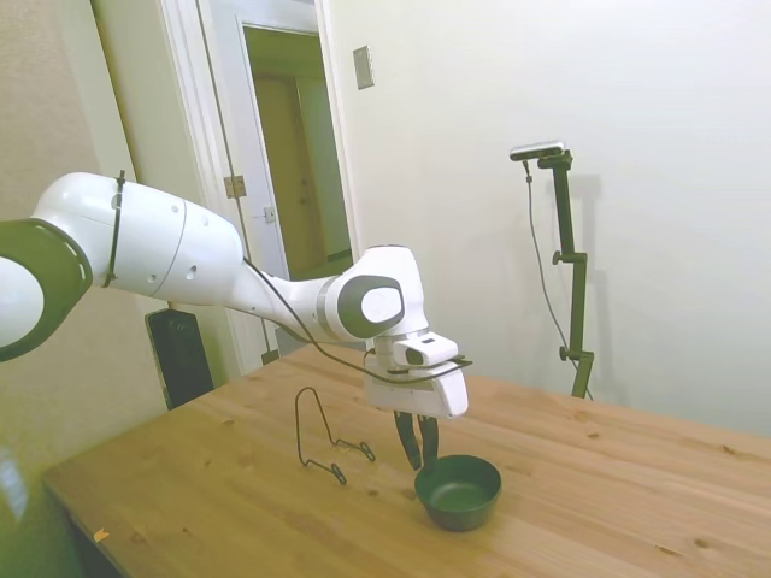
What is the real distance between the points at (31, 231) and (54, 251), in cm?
2.1
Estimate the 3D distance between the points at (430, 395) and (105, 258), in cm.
43.9
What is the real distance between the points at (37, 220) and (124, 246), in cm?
6.9
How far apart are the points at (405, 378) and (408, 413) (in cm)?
7.3
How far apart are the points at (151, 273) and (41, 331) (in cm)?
11.2
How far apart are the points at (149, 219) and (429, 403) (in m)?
0.433
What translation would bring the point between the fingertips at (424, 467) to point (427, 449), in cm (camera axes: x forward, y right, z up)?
-2.8, 0.1, 3.7
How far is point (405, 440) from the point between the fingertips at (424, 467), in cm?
5.1
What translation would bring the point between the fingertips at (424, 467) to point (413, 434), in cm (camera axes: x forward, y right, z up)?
1.8, -1.6, 4.7
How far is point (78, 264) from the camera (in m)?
0.397
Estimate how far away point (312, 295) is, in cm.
66.2
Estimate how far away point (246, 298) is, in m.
0.630
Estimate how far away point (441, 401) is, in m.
0.661
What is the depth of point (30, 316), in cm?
35.2
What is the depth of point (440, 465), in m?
0.721
